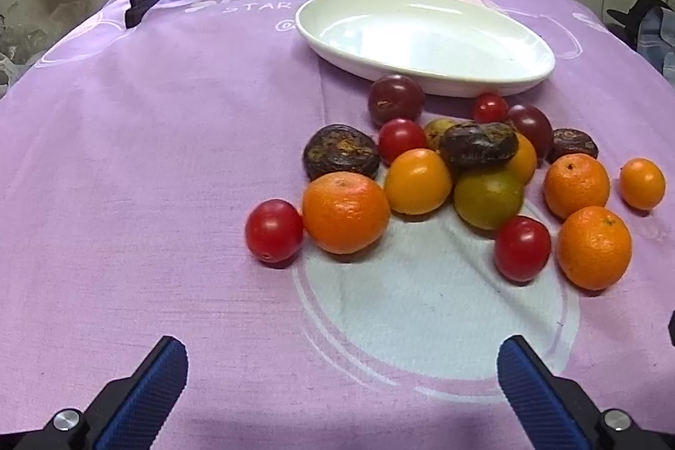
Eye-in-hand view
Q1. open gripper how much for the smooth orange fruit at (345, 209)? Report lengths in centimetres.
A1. ~4.1 centimetres

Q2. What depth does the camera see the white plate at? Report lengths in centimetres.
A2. ~34.8 centimetres

